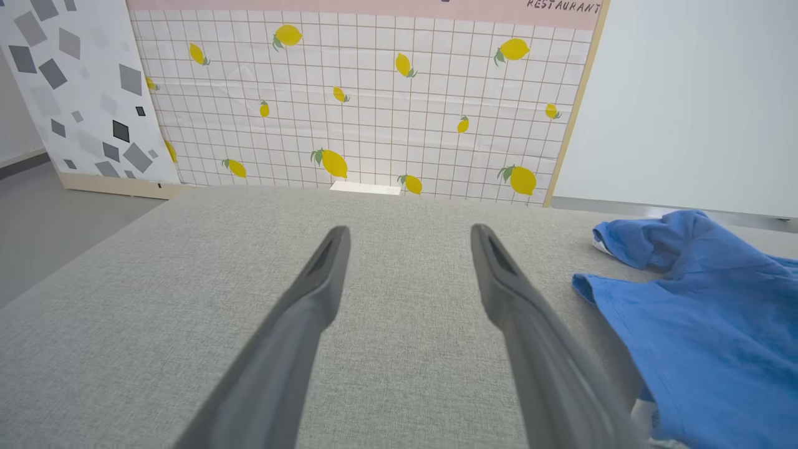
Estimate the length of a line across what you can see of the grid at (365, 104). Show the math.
Physical size ≈ 124.8 cm
Edge pixels: (154, 92), (570, 117)
Size in pixels = √((570 - 154)² + (117 - 92)²) = 417 px
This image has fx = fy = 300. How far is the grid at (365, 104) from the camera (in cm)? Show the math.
Depth = focal length · physical size / size in pixels = 300 · 124.8 / 417 = 89.8 cm
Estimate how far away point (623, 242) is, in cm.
32.0
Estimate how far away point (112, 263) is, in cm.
30.5
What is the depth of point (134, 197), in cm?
117.3
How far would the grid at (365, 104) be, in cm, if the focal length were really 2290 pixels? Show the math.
Depth = focal length · physical size / size in pixels = 2290 · 124.8 / 417 = 685.4 cm
